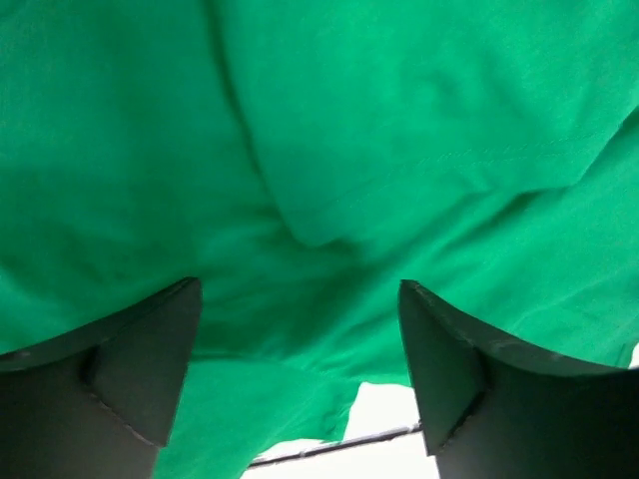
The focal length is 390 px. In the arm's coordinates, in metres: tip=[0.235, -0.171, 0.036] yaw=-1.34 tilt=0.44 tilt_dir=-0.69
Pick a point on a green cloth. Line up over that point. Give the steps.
Green cloth: at (303, 155)
Where the gripper would land: (280, 251)
Error right in the picture ≈ 0.009 m
Error up in the picture ≈ 0.044 m
Picture right, in the arm's axes = (cos(yaw), sin(yaw)) = (cos(-1.34), sin(-1.34)) = (0.229, -0.973)
Picture up, in the arm's axes = (-sin(yaw), cos(yaw)) = (0.973, 0.229)
Move = error right × picture right + error up × picture up = 0.009 × (0.229, -0.973) + 0.044 × (0.973, 0.229) = (0.045, 0.001) m
New position = tip + move = (0.235, -0.171) + (0.045, 0.001) = (0.280, -0.170) m
Length of the move = √(0.045² + 0.001²) = 0.045 m
Lined up already (within 0.02 m)? 0.045 ≥ 0.02, so no
